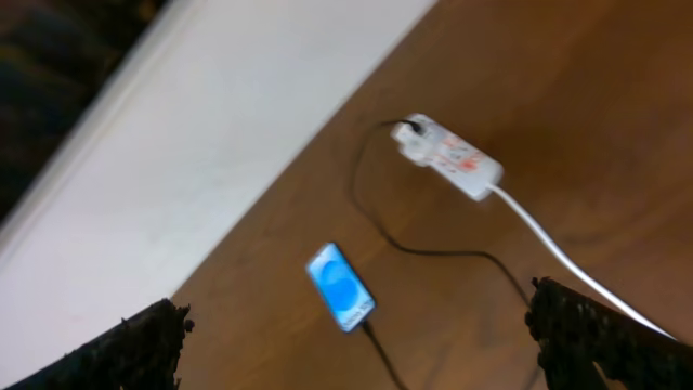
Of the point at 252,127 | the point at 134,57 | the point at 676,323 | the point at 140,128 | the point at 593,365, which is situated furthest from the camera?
the point at 252,127

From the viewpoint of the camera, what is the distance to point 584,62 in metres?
0.523

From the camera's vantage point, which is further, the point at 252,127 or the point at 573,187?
the point at 252,127

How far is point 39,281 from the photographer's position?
2.373 feet

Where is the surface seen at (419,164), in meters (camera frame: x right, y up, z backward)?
(0.128, 0.050, -0.588)

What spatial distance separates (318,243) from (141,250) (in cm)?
42.3

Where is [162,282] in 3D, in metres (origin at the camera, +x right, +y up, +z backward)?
(-0.450, -0.220, -0.871)

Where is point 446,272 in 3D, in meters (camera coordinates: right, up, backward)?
(0.154, -0.117, -0.524)

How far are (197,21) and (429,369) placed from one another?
2.148 feet

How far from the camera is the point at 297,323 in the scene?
648mm

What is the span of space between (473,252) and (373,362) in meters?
0.226

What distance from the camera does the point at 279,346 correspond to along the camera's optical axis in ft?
2.136

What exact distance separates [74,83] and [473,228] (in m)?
2.437

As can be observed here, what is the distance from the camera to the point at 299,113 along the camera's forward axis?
772mm

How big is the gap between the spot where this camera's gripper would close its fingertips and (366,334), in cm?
50.4

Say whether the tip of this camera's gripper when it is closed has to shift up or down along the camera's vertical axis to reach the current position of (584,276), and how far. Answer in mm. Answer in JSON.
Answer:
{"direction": "down", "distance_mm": 65}

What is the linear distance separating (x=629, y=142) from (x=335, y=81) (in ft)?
1.743

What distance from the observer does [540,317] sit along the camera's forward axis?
8.9cm

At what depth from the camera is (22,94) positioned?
1.722 m

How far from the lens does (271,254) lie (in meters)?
0.760

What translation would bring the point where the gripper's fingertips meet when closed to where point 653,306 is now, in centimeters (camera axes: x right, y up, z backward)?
(33.6, -8.6, -28.2)

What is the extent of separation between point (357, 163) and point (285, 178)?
0.663 ft

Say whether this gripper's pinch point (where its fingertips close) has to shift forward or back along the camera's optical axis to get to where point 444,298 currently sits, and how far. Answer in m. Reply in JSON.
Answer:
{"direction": "forward", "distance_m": 0.416}

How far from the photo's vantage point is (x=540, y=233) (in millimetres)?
465

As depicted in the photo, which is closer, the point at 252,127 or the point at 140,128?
the point at 140,128

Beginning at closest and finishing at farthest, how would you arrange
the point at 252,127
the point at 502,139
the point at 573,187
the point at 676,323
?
the point at 676,323, the point at 573,187, the point at 502,139, the point at 252,127

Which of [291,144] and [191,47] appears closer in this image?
[191,47]
